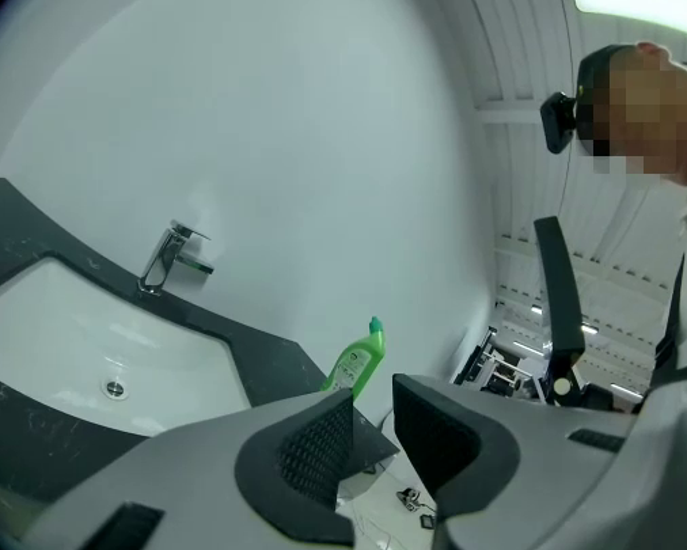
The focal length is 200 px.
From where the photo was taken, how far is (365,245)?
0.837 meters

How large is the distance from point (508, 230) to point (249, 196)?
2.836 metres

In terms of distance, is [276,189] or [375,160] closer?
[276,189]

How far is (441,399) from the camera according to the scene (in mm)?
72

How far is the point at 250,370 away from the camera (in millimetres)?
403

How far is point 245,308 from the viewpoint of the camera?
0.605 metres

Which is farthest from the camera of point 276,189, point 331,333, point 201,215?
point 331,333

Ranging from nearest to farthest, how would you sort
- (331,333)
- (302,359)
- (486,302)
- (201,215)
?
(201,215) < (302,359) < (331,333) < (486,302)

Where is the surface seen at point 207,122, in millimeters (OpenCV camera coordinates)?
(-337, -361, 391)

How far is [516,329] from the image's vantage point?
4.155 meters

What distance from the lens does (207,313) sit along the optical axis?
515mm

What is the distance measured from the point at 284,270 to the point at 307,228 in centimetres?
15.3

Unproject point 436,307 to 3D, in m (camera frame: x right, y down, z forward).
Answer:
(0.731, 0.259, 1.504)

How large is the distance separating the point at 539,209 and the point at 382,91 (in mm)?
2096

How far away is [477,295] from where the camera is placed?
7.577 feet

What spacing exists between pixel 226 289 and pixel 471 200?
5.586 ft

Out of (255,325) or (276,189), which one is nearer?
(276,189)

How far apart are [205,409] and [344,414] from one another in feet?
0.938

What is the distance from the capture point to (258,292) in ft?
2.031

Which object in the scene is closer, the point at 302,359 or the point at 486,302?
the point at 302,359

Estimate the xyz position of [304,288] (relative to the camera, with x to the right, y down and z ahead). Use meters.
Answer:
(-0.136, 0.047, 0.718)

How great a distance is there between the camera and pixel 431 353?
1.783 metres

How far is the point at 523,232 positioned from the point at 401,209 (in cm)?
220.1
